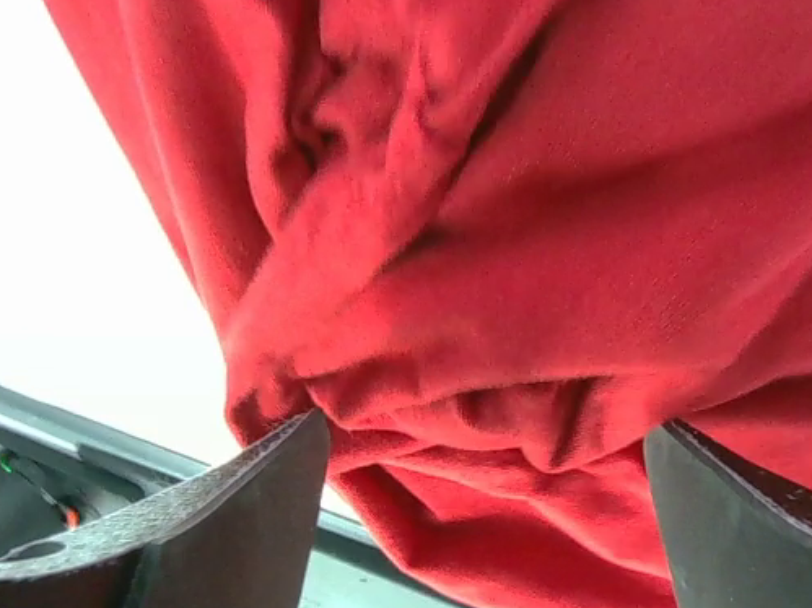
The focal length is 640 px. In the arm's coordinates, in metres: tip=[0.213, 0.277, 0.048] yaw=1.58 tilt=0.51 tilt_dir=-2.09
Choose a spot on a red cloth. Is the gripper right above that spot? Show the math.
Red cloth: at (498, 205)
Where the gripper would land: (487, 423)
Error right in the image: about -0.003 m
Error up in the image: about 0.049 m
Image right, in the arm's axes = (cos(yaw), sin(yaw)) = (cos(1.58), sin(1.58)) = (-0.009, 1.000)
Image up, in the arm's axes = (-sin(yaw), cos(yaw)) = (-1.000, -0.009)
Move = error right * image right + error up * image up = -0.003 * (-0.009, 1.000) + 0.049 * (-1.000, -0.009) = (-0.049, -0.003) m
Goal = tip + move = (0.213, 0.277) + (-0.049, -0.003) = (0.164, 0.274) m
Distance to move = sqrt((-0.049)^2 + (-0.003)^2) = 0.049 m
Lined up (within 0.02 m)? 0.049 >= 0.02, so no
